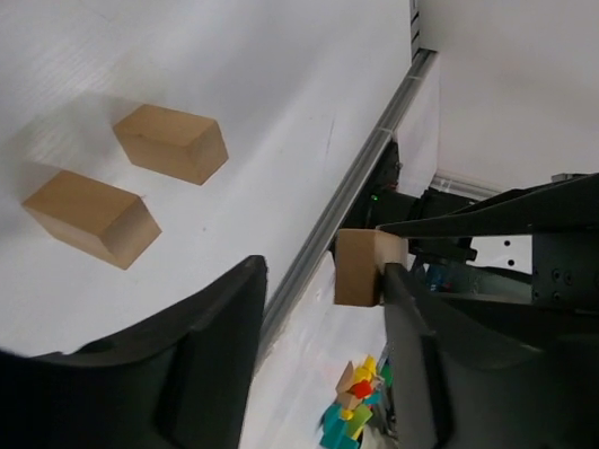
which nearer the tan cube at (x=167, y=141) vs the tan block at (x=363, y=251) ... tan block
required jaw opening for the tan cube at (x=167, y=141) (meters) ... 0.033
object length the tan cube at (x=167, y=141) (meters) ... 0.057
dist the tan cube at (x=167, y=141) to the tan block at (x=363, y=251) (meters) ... 0.121
